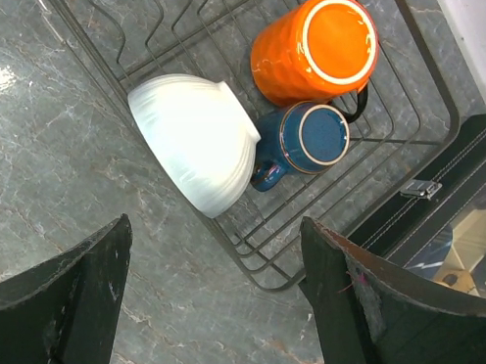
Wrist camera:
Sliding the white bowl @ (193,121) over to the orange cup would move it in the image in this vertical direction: up.
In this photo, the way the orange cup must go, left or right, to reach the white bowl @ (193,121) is left.
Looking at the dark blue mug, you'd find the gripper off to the left in this shot.
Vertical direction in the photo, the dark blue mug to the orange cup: up.
